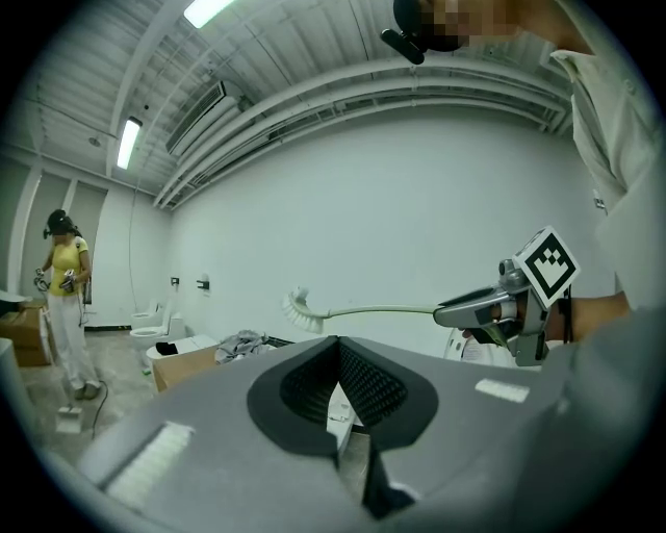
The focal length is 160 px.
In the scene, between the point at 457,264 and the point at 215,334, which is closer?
the point at 457,264

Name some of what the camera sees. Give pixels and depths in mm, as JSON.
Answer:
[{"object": "brush", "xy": [303, 309], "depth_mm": 304}]

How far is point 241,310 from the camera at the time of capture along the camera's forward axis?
1.232m

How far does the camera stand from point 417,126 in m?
0.929

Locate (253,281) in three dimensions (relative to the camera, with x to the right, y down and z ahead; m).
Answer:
(-0.684, 0.146, 1.218)

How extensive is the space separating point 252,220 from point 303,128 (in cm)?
99.1

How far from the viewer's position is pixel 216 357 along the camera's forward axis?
2.344ft

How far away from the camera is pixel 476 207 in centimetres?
76.5

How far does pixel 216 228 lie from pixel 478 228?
7.632 feet

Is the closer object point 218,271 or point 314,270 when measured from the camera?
point 314,270

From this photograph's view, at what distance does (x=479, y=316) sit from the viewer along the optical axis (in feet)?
0.497

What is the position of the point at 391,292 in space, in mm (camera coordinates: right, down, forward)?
(328, 163, 883)

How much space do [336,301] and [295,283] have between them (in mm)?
329

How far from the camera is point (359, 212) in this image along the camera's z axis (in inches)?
39.42

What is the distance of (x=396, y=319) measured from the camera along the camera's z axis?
0.854 meters

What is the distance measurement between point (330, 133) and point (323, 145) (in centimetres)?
14.7

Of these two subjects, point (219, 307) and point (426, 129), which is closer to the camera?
point (426, 129)

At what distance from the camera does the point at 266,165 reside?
136.2 centimetres
